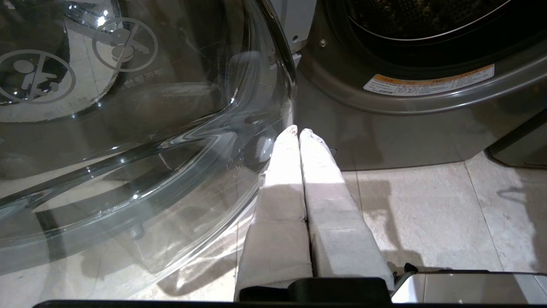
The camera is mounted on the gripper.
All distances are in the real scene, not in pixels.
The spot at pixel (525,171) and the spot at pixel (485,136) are 28 centimeters apart.
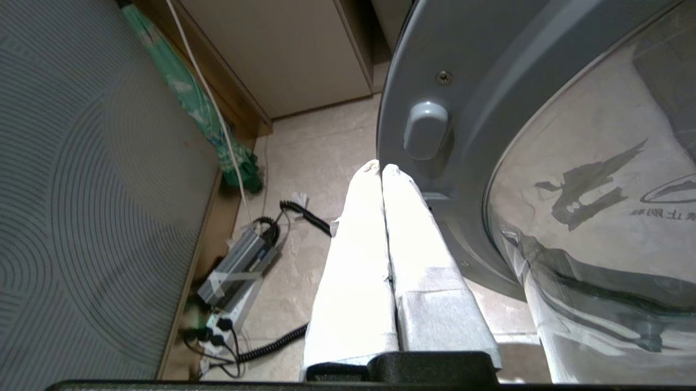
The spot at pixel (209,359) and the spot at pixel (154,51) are 85 centimeters apart.
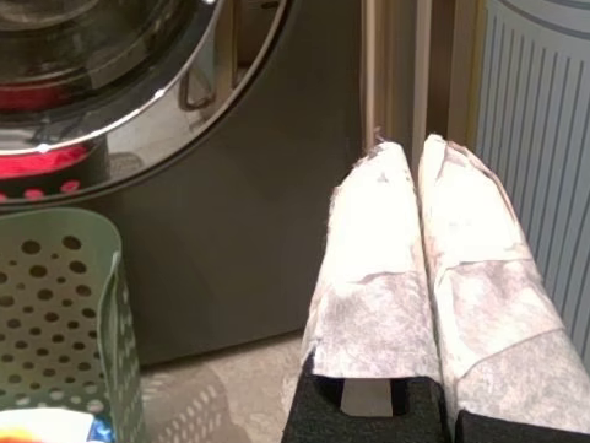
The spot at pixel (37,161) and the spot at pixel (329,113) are 29 centimeters apart.
